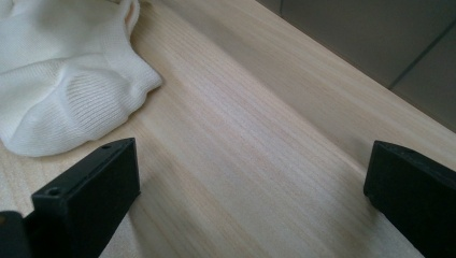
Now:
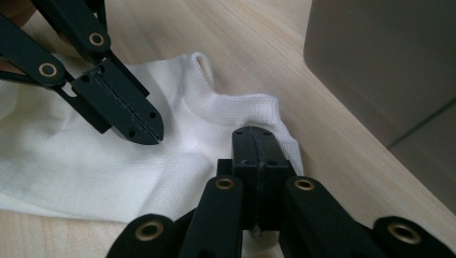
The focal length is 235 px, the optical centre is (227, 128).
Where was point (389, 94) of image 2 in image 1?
out of view
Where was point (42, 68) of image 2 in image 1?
moved
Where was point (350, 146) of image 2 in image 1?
[252, 18]
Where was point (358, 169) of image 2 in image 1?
[259, 30]
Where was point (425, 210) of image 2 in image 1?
[305, 47]
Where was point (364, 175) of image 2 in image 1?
[263, 33]
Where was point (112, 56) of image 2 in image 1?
moved
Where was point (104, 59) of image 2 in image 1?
moved
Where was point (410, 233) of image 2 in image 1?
on the gripper
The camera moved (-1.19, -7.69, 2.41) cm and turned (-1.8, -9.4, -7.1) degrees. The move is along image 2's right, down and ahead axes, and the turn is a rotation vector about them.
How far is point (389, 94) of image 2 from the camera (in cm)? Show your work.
In image 1: out of view, so can't triangulate
Estimated depth: about 9.0 cm
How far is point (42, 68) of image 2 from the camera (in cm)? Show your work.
In image 1: it moved, so can't triangulate
Estimated depth: about 8.1 cm
